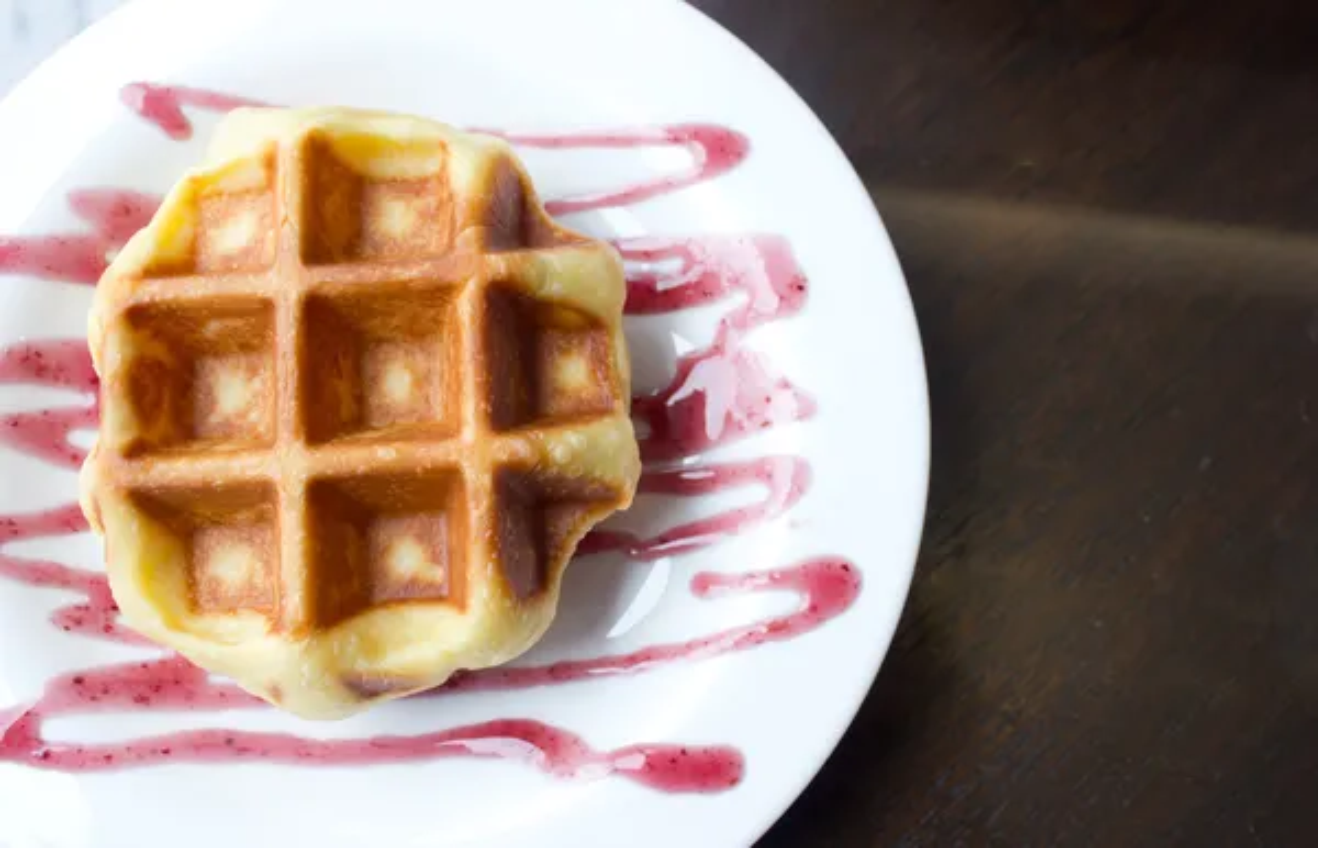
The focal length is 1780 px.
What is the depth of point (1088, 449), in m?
0.35
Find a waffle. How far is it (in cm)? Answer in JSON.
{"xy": [354, 409], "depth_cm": 30.9}
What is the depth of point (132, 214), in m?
0.33
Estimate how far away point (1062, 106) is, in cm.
35.9
